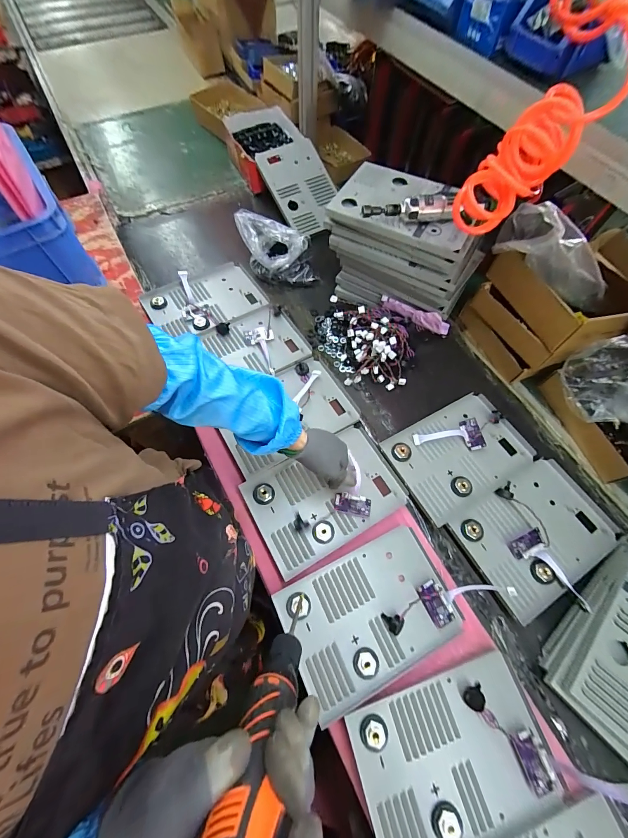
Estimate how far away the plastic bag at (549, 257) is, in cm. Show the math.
Endpoints: (503, 224), (605, 295)
Physical size ≈ 23.7 cm
Apparent size = √((605 − 503)² + (295 − 224)²) = 124 px
Focal length ≈ 320 px
Depth = focal length × physical size / apparent size = 320 × 23.7 / 124 = 61.2 cm
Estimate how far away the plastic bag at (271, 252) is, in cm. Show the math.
Endpoints: (235, 213), (318, 280)
Physical size ≈ 27.2 cm
Apparent size = √((318 − 235)² + (280 − 213)²) = 107 px
Depth = focal length × physical size / apparent size = 320 × 27.2 / 107 = 81.3 cm
